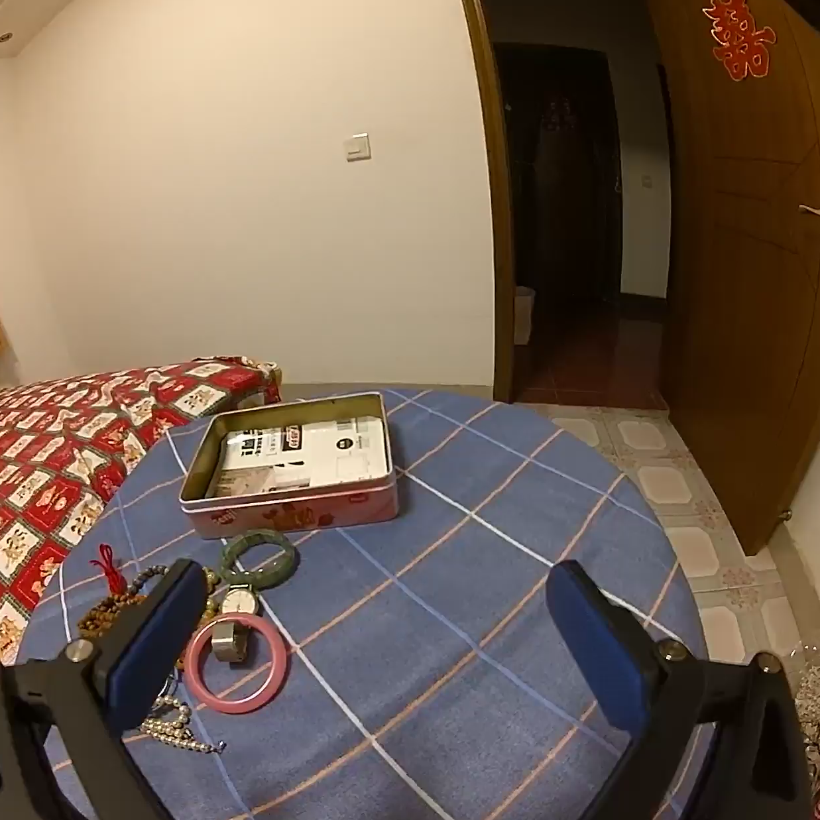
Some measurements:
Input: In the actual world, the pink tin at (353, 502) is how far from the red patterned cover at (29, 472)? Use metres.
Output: Somewhere around 0.584 m.
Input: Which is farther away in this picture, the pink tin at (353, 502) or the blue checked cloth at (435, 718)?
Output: Looks like the pink tin.
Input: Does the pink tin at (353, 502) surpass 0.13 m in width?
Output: Yes
